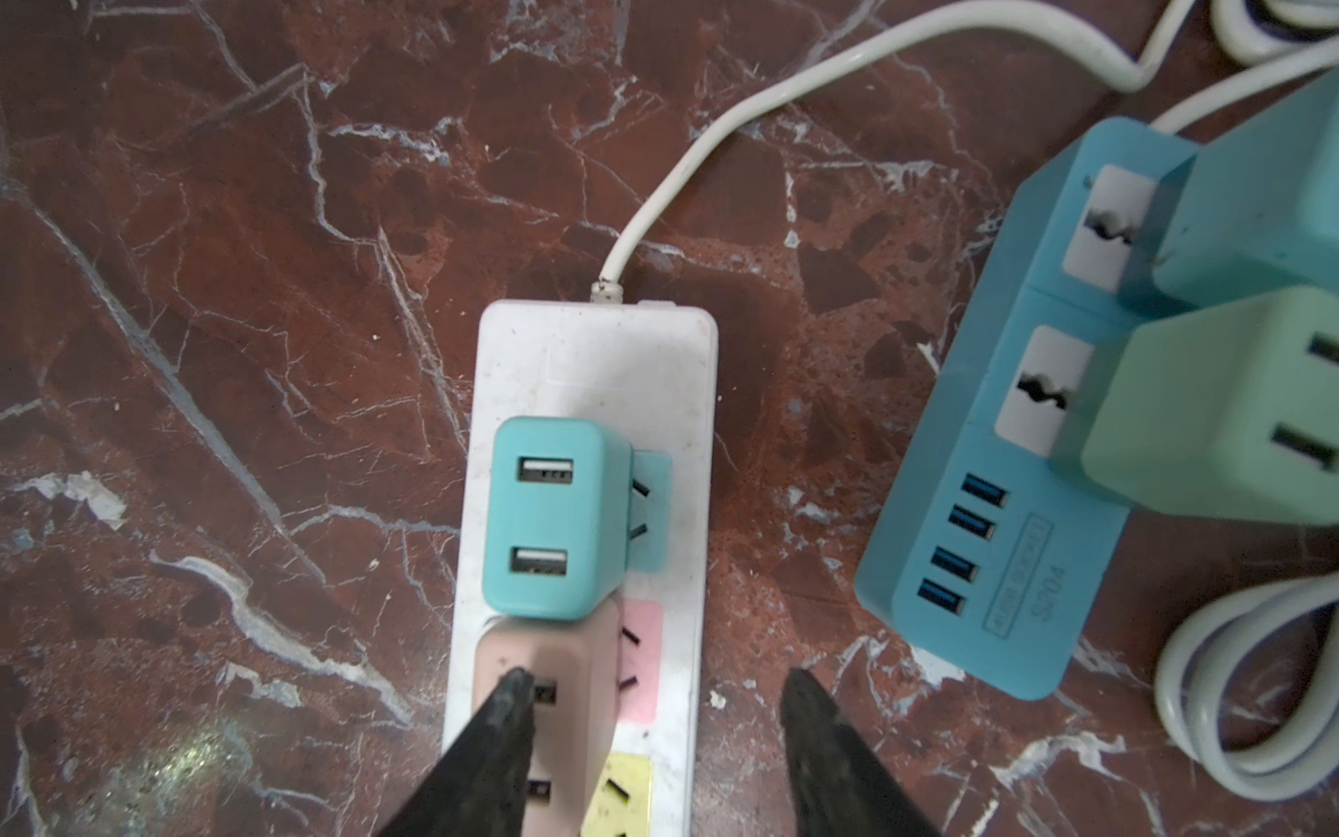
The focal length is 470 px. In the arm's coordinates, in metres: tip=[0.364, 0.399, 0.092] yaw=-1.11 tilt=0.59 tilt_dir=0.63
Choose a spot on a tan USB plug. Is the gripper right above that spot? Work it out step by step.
Tan USB plug: at (565, 652)
Going straight down, the gripper lands at: (664, 619)
Gap right in the picture ≈ -0.017 m
Gap up in the picture ≈ 0.006 m (measured in the arm's xy plane; from this camera angle, the point appears below the landing spot)
Picture right, in the arm's axes = (cos(yaw), sin(yaw)) = (cos(-1.11), sin(-1.11)) = (0.445, -0.896)
Picture up, in the arm's axes = (-sin(yaw), cos(yaw)) = (0.896, 0.445)
Move = gap right × picture right + gap up × picture up = -0.017 × (0.445, -0.896) + 0.006 × (0.896, 0.445) = (-0.002, 0.018) m
Target = tip + move = (0.364, 0.399) + (-0.002, 0.018) = (0.362, 0.417) m
Length of the move = √((-0.002)² + 0.018²) = 0.018 m
Lined up (within 0.02 m)? 0.018 < 0.02, so yes
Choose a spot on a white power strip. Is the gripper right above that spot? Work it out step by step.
White power strip: at (611, 364)
Going straight down, the gripper lands at: (664, 619)
Gap right in the picture ≈ -0.016 m
Gap up in the picture ≈ 0.074 m
Picture right, in the arm's axes = (cos(yaw), sin(yaw)) = (cos(-1.11), sin(-1.11)) = (0.445, -0.896)
Picture up, in the arm's axes = (-sin(yaw), cos(yaw)) = (0.896, 0.445)
Move = gap right × picture right + gap up × picture up = -0.016 × (0.445, -0.896) + 0.074 × (0.896, 0.445) = (0.059, 0.047) m
Target = tip + move = (0.364, 0.399) + (0.059, 0.047) = (0.423, 0.446) m
Length of the move = √(0.059² + 0.047²) = 0.075 m
Lined up (within 0.02 m)? 0.075 ≥ 0.02, so no
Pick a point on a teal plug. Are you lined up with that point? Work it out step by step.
Teal plug: at (560, 495)
Going straight down, the gripper lands at: (664, 619)
Gap right in the picture ≈ -0.018 m
Gap up in the picture ≈ 0.037 m
Picture right, in the arm's axes = (cos(yaw), sin(yaw)) = (cos(-1.11), sin(-1.11)) = (0.445, -0.896)
Picture up, in the arm's axes = (-sin(yaw), cos(yaw)) = (0.896, 0.445)
Move = gap right × picture right + gap up × picture up = -0.018 × (0.445, -0.896) + 0.037 × (0.896, 0.445) = (0.025, 0.033) m
Target = tip + move = (0.364, 0.399) + (0.025, 0.033) = (0.389, 0.432) m
Length of the move = √(0.025² + 0.033²) = 0.041 m
Lined up (within 0.02 m)? 0.041 ≥ 0.02, so no
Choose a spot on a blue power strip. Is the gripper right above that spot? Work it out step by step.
Blue power strip: at (992, 545)
Going straight down, the gripper lands at: (664, 619)
Gap right in the picture ≈ 0.094 m
Gap up in the picture ≈ 0.021 m
Picture right, in the arm's axes = (cos(yaw), sin(yaw)) = (cos(-1.11), sin(-1.11)) = (0.445, -0.896)
Picture up, in the arm's axes = (-sin(yaw), cos(yaw)) = (0.896, 0.445)
Move = gap right × picture right + gap up × picture up = 0.094 × (0.445, -0.896) + 0.021 × (0.896, 0.445) = (0.061, -0.075) m
Target = tip + move = (0.364, 0.399) + (0.061, -0.075) = (0.425, 0.324) m
Length of the move = √(0.061² + (-0.075)²) = 0.097 m
Lined up (within 0.02 m)? 0.097 ≥ 0.02, so no
